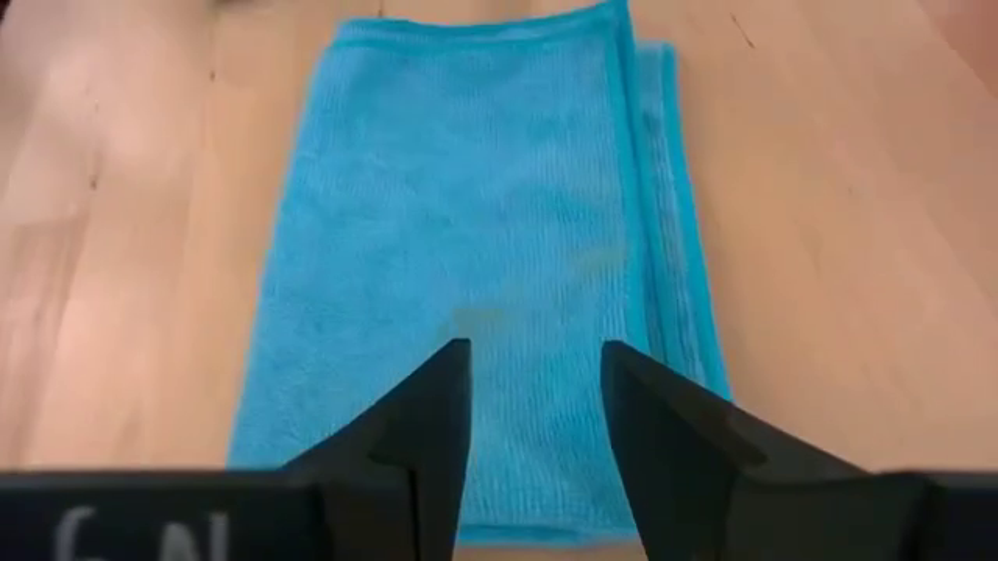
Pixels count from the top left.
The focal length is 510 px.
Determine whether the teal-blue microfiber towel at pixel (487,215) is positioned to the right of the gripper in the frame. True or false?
false

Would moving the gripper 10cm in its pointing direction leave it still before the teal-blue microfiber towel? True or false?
false

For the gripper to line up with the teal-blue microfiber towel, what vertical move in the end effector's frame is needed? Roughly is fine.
up by 1cm

